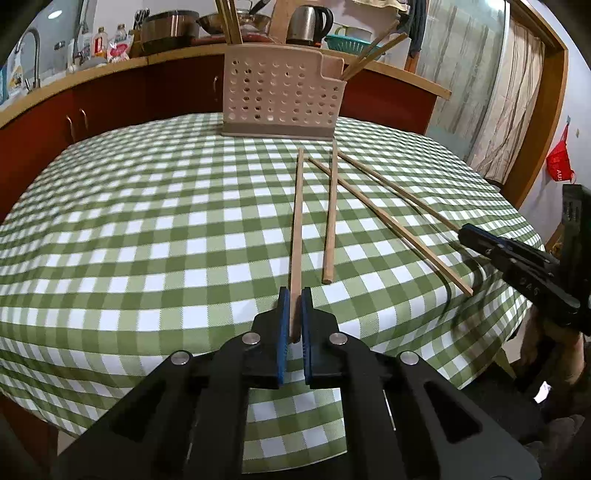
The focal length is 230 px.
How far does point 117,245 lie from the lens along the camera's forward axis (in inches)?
5.47

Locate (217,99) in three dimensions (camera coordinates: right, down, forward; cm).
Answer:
(-28.1, -49.6, 67.1)

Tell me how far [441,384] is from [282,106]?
345 millimetres

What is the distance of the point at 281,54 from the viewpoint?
23.2 cm

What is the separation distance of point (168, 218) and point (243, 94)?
0.712ft

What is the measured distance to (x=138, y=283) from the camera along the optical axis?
0.399 ft

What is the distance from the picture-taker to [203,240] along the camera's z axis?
0.515 ft

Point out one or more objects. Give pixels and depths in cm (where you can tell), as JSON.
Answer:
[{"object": "red bag", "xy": [560, 163]}, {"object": "beige perforated utensil holder", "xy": [283, 91], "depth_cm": 27.4}]

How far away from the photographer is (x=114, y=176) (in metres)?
0.21

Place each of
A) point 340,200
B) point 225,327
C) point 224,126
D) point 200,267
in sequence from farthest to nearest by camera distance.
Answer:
point 224,126
point 340,200
point 200,267
point 225,327

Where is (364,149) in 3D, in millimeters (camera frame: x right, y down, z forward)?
(115, -149, 349)

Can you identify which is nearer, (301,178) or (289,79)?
(301,178)

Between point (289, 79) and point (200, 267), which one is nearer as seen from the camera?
point (200, 267)

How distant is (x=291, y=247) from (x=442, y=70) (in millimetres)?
1747

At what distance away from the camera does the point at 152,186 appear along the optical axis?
0.655 feet

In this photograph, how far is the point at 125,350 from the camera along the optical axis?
8.8cm

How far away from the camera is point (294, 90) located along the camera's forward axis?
0.28 meters

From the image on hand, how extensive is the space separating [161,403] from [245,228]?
14.2 centimetres
